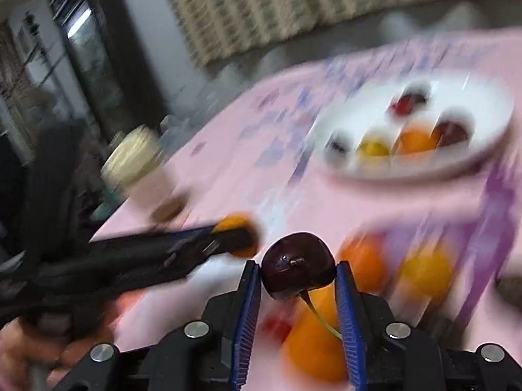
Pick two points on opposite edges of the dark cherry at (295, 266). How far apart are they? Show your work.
Physical size ≈ 2.6 cm
Endpoints: (278, 240), (311, 290)
Size in pixels = sqrt((311 - 278)^2 + (290 - 240)^2) = 60 px
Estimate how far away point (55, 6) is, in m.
1.308
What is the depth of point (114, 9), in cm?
127.4
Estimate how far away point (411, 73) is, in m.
0.534
